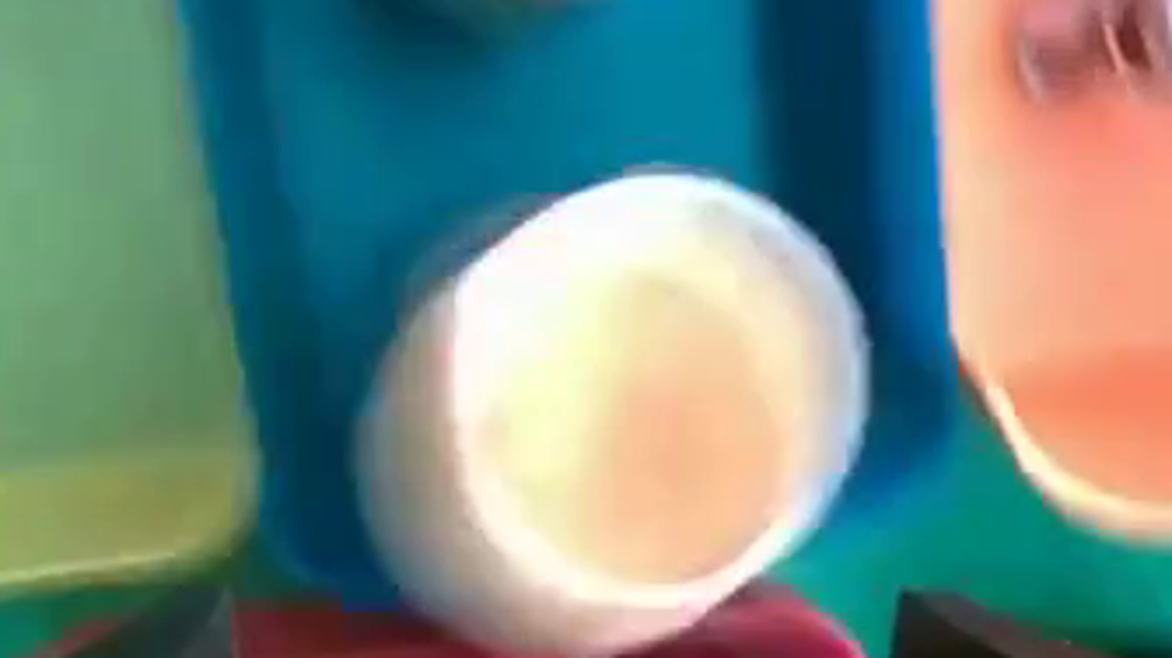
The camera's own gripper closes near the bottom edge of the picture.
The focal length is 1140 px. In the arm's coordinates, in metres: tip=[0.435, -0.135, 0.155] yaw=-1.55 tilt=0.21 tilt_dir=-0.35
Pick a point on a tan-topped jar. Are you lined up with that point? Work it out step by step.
Tan-topped jar: at (613, 411)
Going straight down, the gripper lands at: (533, 533)
Gap right in the image ≈ 0.010 m
Gap up in the image ≈ 0.016 m
Image right, in the arm's axes = (cos(yaw), sin(yaw)) = (cos(-1.55), sin(-1.55)) = (0.021, -1.000)
Image up, in the arm's axes = (-sin(yaw), cos(yaw)) = (1.000, 0.021)
Move = gap right × image right + gap up × image up = 0.010 × (0.021, -1.000) + 0.016 × (1.000, 0.021) = (0.016, -0.010) m
Goal = tip + move = (0.435, -0.135) + (0.016, -0.010) = (0.451, -0.145) m
Distance to move = √(0.016² + (-0.010)²) = 0.019 m
Lined up (within 0.02 m)? 0.019 < 0.02, so yes
